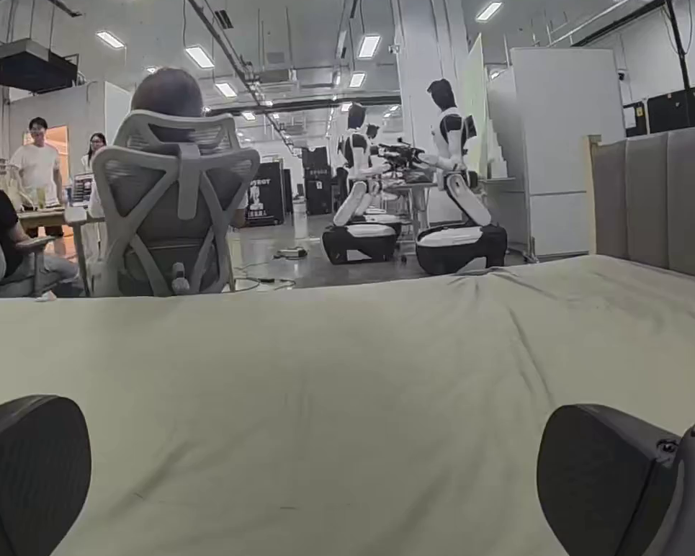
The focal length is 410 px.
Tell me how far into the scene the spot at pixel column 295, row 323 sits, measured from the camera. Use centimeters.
Close to 83.9 cm.
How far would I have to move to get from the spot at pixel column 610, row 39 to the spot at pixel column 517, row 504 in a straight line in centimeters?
Best guess: 969.2 cm.
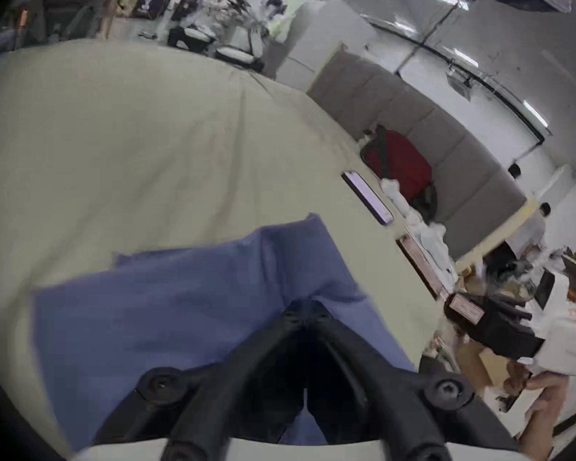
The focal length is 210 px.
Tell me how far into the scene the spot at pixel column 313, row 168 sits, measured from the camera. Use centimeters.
Close to 39.9 cm.
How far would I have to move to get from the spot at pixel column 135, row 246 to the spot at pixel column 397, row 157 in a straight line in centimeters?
Best guess: 70.2 cm.
